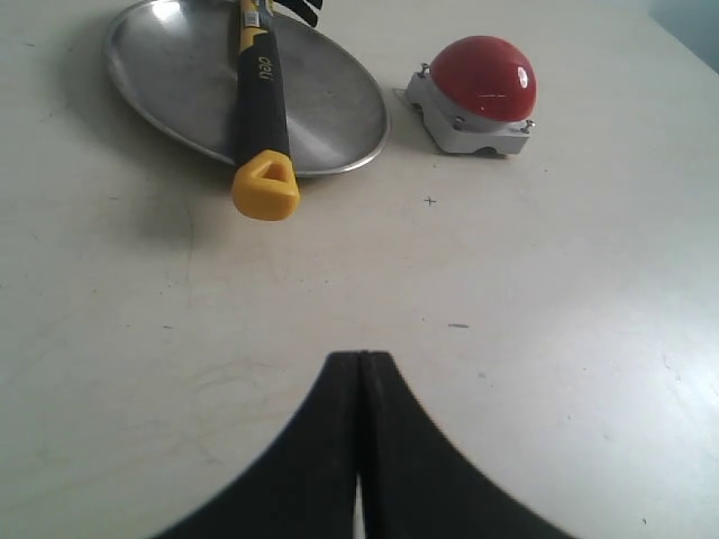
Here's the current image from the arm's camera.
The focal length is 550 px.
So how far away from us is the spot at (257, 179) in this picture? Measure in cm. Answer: 25.7 centimetres.
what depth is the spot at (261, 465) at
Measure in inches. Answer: 2.9 inches.
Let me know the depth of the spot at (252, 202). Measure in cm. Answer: 25.9 centimetres.
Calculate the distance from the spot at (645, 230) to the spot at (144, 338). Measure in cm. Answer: 38.6 centimetres.
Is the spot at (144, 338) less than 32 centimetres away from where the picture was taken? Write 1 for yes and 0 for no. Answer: 1
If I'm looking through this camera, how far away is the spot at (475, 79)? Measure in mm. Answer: 400 millimetres.
